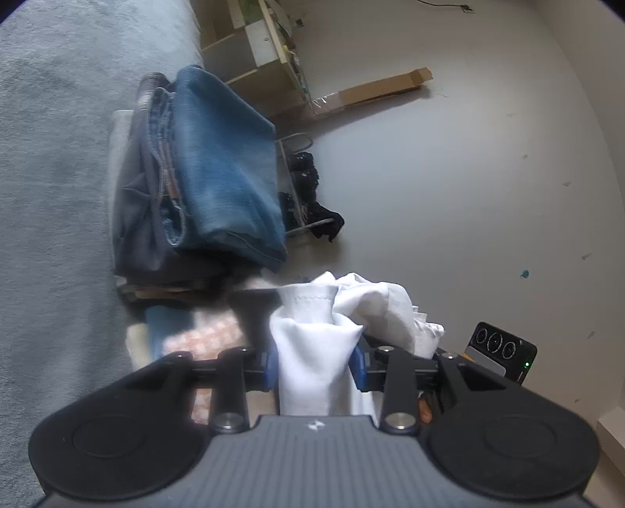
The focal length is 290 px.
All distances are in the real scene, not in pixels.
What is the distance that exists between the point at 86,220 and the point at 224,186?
15.3cm

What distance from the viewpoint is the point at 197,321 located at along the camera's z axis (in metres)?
0.24

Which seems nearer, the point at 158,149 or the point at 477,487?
the point at 477,487

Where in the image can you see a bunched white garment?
[312,332]

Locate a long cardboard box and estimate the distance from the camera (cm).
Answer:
(371,92), 130.7 cm

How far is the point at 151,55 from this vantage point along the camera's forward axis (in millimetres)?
342

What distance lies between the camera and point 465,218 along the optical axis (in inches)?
53.99

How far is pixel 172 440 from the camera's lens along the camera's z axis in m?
0.05

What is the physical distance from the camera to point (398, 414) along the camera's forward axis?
0.06 m

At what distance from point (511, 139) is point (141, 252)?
1.81 metres

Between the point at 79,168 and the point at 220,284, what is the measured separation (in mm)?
205

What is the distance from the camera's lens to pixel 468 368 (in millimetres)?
86

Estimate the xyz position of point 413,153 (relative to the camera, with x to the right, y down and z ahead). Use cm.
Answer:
(50.9, -59.1, 137.5)

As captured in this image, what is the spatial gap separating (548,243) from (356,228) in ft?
3.84

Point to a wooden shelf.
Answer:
(257, 51)

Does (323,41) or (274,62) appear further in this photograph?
(323,41)

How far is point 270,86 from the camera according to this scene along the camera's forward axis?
45.21 inches

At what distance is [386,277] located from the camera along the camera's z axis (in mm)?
1462

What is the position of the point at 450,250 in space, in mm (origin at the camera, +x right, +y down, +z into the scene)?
(703, -88, 1399)
